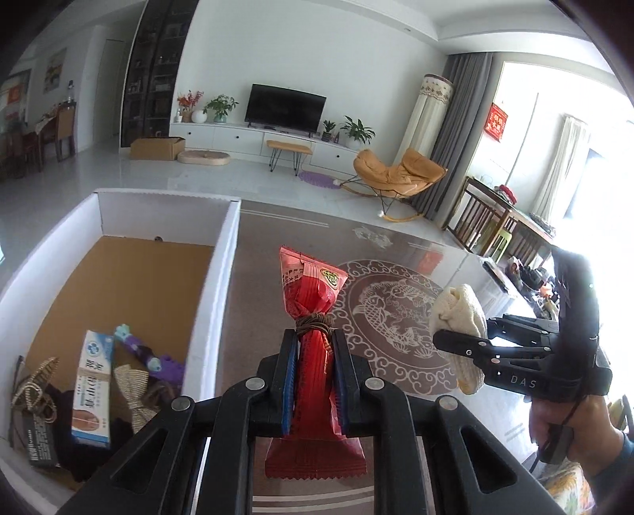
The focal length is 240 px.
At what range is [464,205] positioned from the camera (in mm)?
2220

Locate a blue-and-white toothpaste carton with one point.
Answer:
[92, 390]

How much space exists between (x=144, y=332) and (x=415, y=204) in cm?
307.4

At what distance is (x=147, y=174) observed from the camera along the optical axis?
6.173 ft

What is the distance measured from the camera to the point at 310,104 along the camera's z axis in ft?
7.787

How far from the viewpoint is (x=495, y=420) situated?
0.910 feet

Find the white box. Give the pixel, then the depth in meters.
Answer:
[214,277], 0.260 meters

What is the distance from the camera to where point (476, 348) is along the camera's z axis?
0.546 feet

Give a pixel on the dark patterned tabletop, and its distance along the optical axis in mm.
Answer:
(396, 317), 426 mm

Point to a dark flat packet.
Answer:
(38,440)

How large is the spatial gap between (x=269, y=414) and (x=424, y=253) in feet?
2.330

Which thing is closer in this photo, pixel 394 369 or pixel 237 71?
pixel 394 369

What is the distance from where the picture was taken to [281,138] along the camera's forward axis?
2.487 metres

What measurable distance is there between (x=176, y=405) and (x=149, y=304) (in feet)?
1.042

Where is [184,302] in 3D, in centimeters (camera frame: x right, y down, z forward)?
(-19.2, 4.2, 33.5)

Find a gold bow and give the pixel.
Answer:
(35, 384)

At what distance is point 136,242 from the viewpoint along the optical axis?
0.400 metres

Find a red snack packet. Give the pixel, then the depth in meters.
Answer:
[311,290], 0.141 meters

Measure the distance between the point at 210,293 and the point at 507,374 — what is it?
29.7cm

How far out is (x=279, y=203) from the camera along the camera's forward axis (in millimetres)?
1928

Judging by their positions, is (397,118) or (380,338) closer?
(380,338)

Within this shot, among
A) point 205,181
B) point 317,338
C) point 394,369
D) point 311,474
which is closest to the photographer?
point 311,474

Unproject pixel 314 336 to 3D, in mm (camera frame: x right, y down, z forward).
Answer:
(2, 30, 114)
